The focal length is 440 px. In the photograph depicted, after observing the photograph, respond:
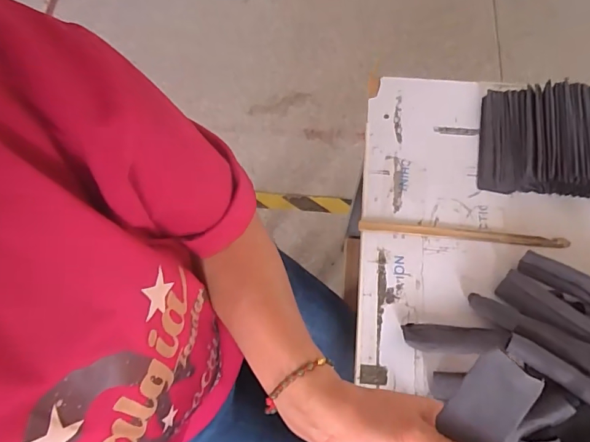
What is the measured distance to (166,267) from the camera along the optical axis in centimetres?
30.7

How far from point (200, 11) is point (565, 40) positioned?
4.948ft

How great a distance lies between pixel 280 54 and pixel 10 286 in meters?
1.66

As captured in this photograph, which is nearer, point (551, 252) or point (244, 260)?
point (244, 260)

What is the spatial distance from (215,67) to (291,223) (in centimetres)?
82.6

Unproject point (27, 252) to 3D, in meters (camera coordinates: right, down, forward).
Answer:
(-0.132, 0.016, 0.217)

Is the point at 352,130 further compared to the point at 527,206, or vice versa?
the point at 352,130

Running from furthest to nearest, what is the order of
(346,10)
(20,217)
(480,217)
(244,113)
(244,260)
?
(346,10), (244,113), (480,217), (244,260), (20,217)

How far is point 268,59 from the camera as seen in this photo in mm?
1733

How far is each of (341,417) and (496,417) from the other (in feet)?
0.35

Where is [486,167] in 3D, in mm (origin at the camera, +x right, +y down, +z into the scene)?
(267, -74, 613)

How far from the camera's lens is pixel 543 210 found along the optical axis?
59.1cm

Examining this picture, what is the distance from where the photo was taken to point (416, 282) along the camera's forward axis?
0.56 m

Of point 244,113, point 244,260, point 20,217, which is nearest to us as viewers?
point 20,217

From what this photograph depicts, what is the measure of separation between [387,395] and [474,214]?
343 millimetres

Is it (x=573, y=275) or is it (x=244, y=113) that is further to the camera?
(x=244, y=113)

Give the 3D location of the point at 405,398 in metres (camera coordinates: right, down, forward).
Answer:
(0.084, 0.134, 0.332)

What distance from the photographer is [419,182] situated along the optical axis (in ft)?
2.01

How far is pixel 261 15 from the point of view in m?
1.76

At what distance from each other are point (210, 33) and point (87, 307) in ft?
6.08

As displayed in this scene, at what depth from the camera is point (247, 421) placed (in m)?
0.57

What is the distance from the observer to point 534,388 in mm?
299

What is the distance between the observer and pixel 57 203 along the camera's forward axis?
22.6cm
